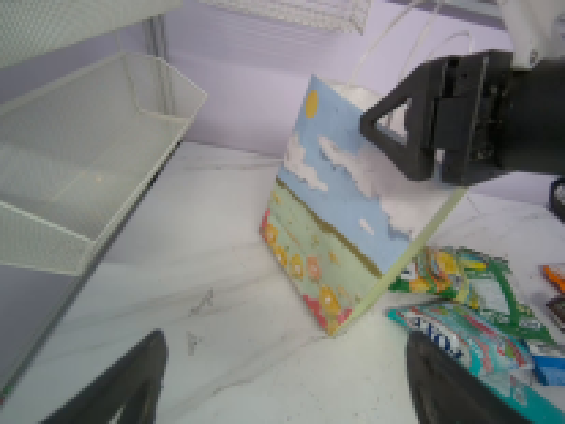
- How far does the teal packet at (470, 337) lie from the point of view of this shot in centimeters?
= 32.4
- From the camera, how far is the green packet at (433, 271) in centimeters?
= 42.9
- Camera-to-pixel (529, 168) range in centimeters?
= 12.9
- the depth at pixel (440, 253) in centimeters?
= 45.6
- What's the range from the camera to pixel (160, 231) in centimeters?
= 44.9
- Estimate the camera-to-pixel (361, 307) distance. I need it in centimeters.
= 30.4
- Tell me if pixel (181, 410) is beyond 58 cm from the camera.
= no
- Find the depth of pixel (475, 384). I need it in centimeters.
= 6.5
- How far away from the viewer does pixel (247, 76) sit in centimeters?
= 57.6
